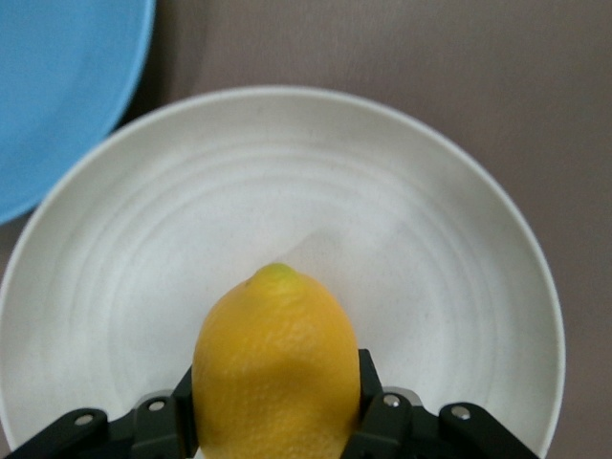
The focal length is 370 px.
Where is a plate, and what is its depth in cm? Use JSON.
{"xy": [411, 220], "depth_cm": 15.8}
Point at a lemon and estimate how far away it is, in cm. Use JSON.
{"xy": [275, 368], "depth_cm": 11.1}
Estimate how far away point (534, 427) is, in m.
0.162
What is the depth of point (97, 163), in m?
0.132
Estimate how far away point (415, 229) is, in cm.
15.9
